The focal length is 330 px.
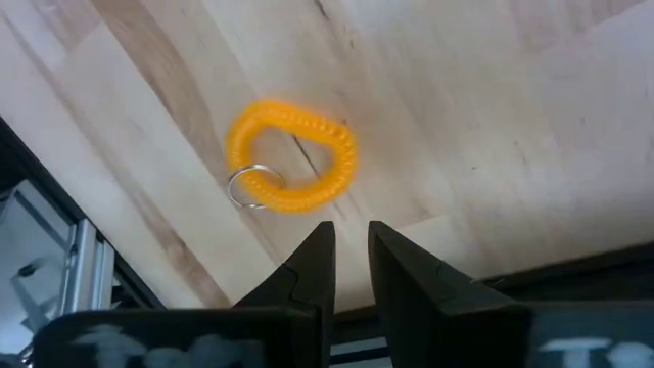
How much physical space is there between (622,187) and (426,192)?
6.6cm

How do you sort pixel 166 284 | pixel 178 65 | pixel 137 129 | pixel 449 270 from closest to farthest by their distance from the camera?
pixel 449 270 < pixel 178 65 < pixel 137 129 < pixel 166 284

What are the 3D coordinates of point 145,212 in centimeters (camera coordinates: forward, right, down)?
(18.6, -10.1, 1.7)

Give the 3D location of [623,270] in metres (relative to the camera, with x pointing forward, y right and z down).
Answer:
(0.122, 0.110, 0.033)

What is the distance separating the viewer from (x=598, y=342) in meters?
0.036

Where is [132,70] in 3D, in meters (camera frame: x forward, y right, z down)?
(0.146, -0.085, -0.049)

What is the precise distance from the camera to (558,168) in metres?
0.118

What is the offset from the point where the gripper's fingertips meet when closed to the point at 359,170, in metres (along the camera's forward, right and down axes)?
(0.030, 0.003, -0.023)

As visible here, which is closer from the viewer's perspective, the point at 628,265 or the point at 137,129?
the point at 628,265

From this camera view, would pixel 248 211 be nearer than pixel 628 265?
No

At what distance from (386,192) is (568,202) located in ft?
0.221

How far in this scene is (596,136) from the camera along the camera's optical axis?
0.362 ft

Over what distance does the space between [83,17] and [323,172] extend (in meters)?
0.121

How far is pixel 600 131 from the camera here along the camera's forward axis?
0.110 m

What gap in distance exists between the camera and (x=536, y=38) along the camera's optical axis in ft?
0.336

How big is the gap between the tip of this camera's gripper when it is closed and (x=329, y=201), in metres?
0.043

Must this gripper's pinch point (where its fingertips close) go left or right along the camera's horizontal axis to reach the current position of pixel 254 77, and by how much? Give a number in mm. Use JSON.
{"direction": "left", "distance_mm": 39}

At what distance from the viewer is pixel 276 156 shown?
14.7 centimetres

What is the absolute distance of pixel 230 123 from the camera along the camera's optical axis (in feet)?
0.476

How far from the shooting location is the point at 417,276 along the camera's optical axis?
0.228 ft

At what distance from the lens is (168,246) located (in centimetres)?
19.5

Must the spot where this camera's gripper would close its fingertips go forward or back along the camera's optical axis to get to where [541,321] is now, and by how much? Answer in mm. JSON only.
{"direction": "back", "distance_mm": 73}

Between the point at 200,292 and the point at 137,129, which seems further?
the point at 200,292

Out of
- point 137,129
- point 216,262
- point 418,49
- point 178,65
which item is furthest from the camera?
point 216,262

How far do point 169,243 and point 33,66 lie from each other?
0.110 metres

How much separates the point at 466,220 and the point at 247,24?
11.6 cm

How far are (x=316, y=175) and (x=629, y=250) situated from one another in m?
0.123
